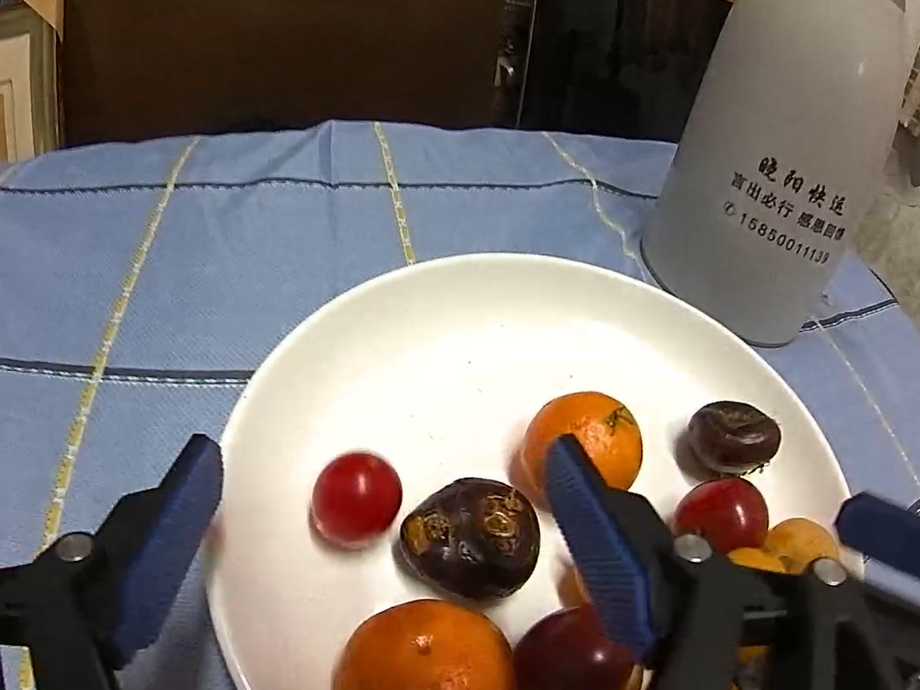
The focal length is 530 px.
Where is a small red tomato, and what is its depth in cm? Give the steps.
Location: (355, 498)
Opposite edges: (311, 500), (402, 500)
Apparent span = 402 - 311 = 91 px
True span ≈ 2.8 cm
Distance = focal length * true span / apparent span = 530 * 2.8 / 91 = 16.3 cm
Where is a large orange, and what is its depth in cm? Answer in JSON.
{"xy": [424, 681], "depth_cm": 10.0}
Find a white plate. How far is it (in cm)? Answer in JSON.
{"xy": [475, 310], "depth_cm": 24.1}
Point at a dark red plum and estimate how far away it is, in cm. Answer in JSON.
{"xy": [569, 667], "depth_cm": 10.5}
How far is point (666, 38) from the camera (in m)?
0.89
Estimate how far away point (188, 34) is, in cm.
79.9
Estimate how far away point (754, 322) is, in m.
0.27
